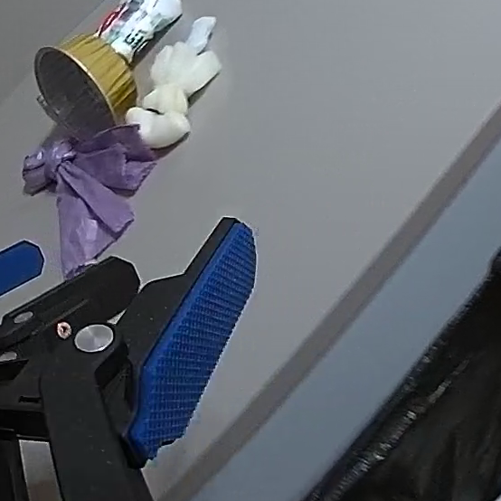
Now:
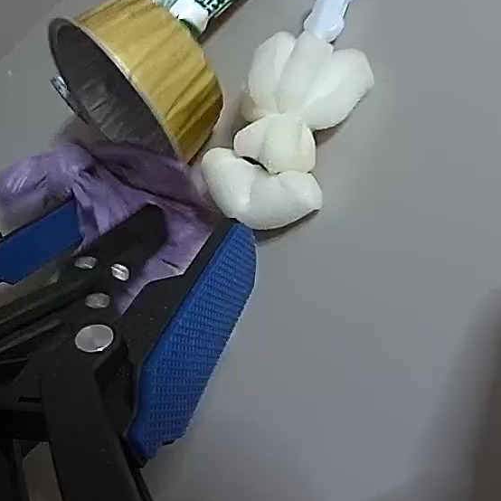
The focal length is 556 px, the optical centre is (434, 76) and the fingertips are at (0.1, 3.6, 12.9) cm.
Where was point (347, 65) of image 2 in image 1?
[203, 58]
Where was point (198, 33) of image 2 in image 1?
[128, 62]
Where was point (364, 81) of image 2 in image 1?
[215, 65]
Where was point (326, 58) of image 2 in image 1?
[192, 57]
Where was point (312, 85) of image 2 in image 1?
[182, 69]
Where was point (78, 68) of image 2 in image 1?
[56, 82]
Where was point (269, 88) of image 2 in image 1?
[160, 73]
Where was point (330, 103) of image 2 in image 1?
[193, 78]
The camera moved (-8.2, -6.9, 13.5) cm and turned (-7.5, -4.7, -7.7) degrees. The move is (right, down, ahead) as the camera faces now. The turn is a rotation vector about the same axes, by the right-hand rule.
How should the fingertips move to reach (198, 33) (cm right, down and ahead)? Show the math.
In image 1: (128, 62)
Lens distortion: too large to triangulate
Depth by eye ≈ 24.8 cm
Right of the camera ≈ -11.3 cm
Down from the camera ≈ -2.1 cm
From the fingertips = (right, down, depth) − fingertips = (-11.3, -2.1, 24.8) − (0.1, 3.6, 12.9) = (-11.4, -5.7, 11.9) cm
Between the fingers? no
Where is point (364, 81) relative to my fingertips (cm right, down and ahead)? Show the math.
In image 1: (215, 65)
Lens distortion: noticeable, but triangulation still works here
Corrected for the turn = (215, 65) rotated by (7.5, 4.7, 7.7) degrees = (272, -33)
Shift in y = -33 − 81 = -114 px
Pixels from centre = -33 − 76 = -109 px
Depth = (focal length × move down − pixels from centre × move ahead) ÷ shift = (556 × (-6.9) − (-109) × 13.5) ÷ (-114) = (-3836.4 − (-1471.5)) ÷ (-114) = -2364.9 ÷ (-114) = 20.7 cm
Right of the camera = (x − centre x) × depth ÷ focal length = (364 − 434) × 20.7 ÷ 556 = -2.6 cm
Down from the camera = (y − centre y) × depth ÷ focal length = (81 − 76) × 20.7 ÷ 556 = 0.2 cm
From the fingertips = (right, down, depth) − fingertips = (-2.6, 0.2, 20.7) − (0.1, 3.6, 12.9) = (-2.7, -3.4, 7.8) cm
Between the fingers? no
